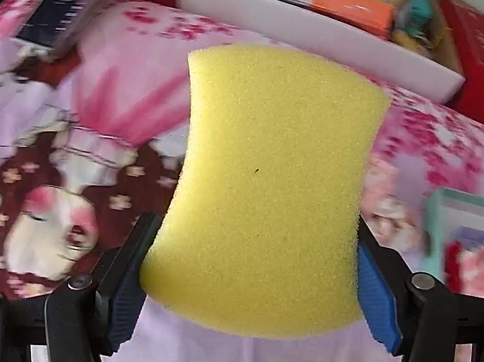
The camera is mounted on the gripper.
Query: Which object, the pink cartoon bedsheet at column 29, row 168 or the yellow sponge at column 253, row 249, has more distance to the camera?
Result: the pink cartoon bedsheet
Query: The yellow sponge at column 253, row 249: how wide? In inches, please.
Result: 2.4 inches
